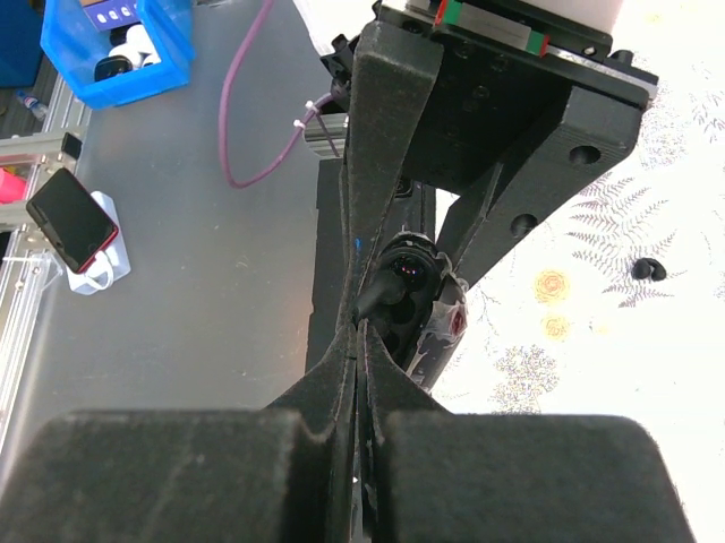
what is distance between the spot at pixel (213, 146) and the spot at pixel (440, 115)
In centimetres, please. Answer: 50.7 cm
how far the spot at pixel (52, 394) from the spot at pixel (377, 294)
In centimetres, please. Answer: 56.7 cm
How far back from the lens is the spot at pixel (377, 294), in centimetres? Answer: 15.2 cm
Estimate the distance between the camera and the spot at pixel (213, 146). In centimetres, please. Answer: 58.6 cm
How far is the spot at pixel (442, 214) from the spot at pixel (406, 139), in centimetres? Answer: 35.8 cm
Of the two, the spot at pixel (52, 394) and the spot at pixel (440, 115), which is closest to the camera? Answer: The spot at pixel (440, 115)
